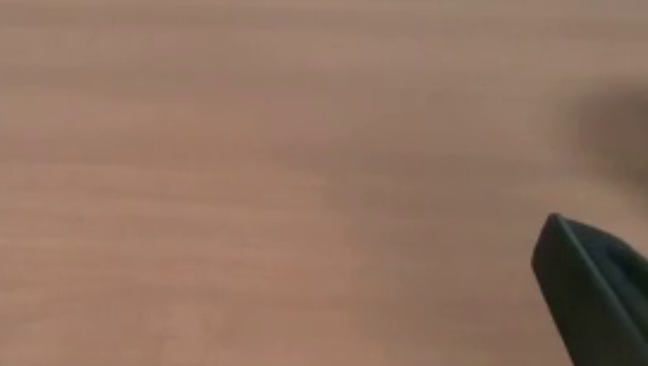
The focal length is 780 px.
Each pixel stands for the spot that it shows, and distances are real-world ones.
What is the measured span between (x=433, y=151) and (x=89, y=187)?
249 millimetres

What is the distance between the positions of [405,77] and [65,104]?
27.7 cm

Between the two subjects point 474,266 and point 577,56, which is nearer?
point 474,266

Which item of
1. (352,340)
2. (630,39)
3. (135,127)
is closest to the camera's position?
(352,340)

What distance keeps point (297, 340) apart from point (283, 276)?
5.2 centimetres

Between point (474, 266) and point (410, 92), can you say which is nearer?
point (474, 266)

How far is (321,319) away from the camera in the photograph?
448mm

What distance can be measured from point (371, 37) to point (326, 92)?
0.358ft

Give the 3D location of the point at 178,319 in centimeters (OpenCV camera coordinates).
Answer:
(-8.3, 7.6, 43.2)

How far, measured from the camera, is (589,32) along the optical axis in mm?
785

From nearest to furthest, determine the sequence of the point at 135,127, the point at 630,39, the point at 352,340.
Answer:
the point at 352,340 → the point at 135,127 → the point at 630,39

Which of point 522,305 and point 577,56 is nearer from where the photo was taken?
point 522,305

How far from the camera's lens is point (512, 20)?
2.585ft

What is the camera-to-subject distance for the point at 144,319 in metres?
0.43

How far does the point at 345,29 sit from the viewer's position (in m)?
0.74

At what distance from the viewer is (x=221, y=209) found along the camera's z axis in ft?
1.69

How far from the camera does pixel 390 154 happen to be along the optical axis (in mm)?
586

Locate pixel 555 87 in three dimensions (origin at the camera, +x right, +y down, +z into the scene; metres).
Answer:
(0.185, -0.076, 0.694)

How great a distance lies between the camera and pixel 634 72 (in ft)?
2.39

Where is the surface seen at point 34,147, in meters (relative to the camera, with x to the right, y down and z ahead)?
(-0.207, -0.027, 0.544)

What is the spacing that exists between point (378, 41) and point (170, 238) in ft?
1.05

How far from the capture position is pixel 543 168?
1.951 ft

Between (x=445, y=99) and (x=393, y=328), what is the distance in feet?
0.86
